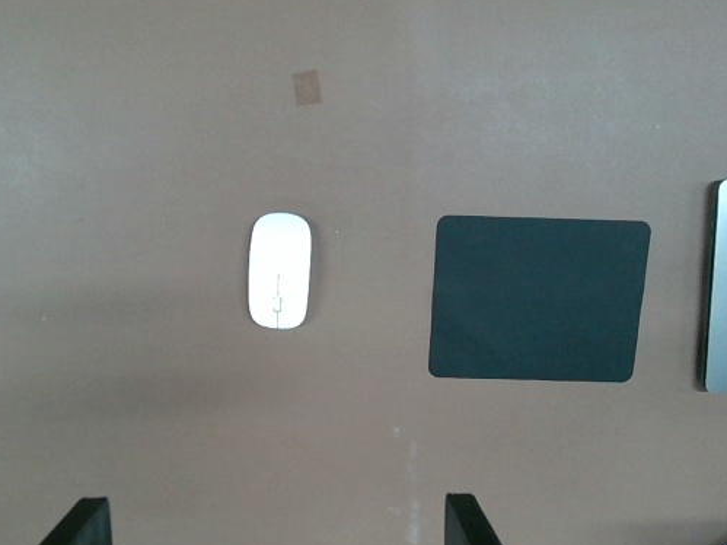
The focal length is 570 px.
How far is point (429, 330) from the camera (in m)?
0.562
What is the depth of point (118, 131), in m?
0.532
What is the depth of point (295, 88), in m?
0.522
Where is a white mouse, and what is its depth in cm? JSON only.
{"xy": [280, 238], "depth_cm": 53.6}
